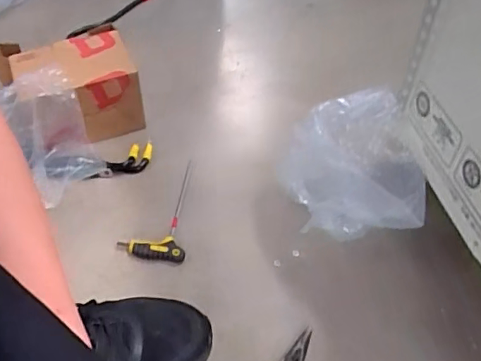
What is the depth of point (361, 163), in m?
0.561
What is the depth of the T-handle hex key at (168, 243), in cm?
70.6
